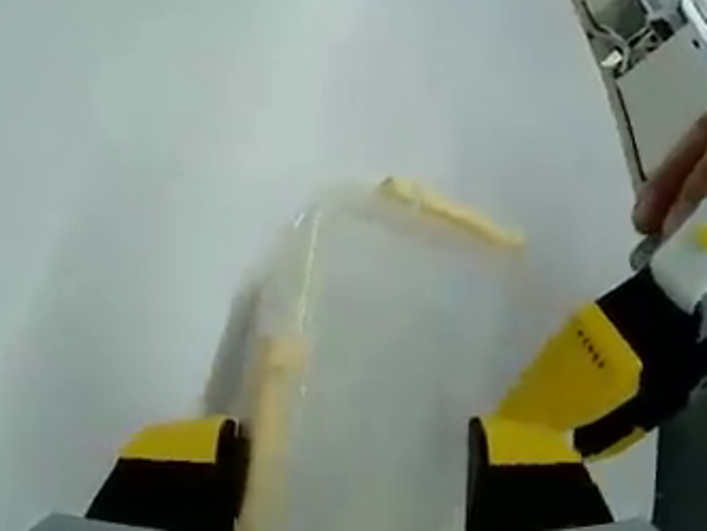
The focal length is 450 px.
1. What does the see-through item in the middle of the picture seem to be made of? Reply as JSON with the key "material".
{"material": "clear plastic"}
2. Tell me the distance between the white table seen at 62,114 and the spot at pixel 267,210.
11.1 cm
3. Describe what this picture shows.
A gripper with black and yellow jaws is held over a pale surface with a see-through item and pale yellow strips, while another yellow and black device and someone's fingers are visible at the right.
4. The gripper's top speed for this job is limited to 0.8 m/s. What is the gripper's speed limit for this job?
The gripper's speed limit for this job is 0.8 m/s.
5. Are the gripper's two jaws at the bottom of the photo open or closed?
Open, held apart
